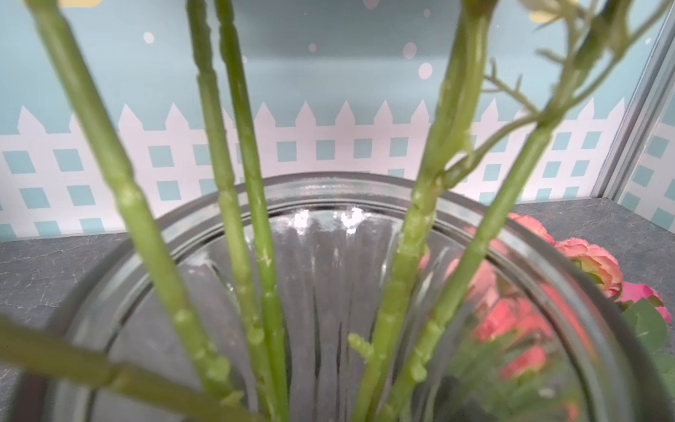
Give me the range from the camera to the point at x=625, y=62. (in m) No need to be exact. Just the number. 0.54
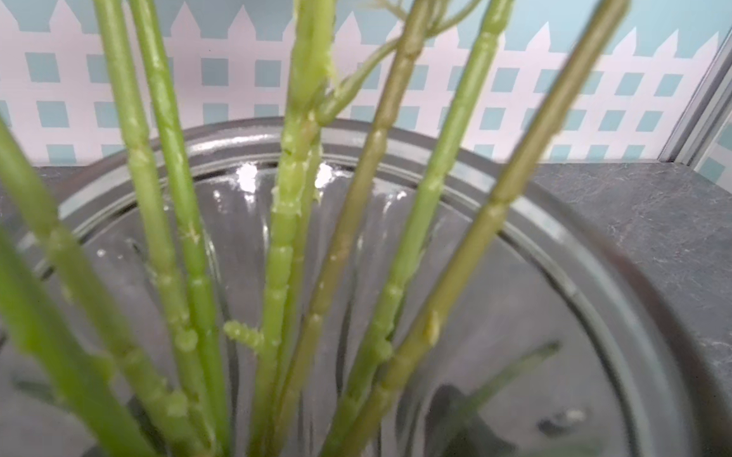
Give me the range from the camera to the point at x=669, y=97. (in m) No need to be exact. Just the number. 0.66
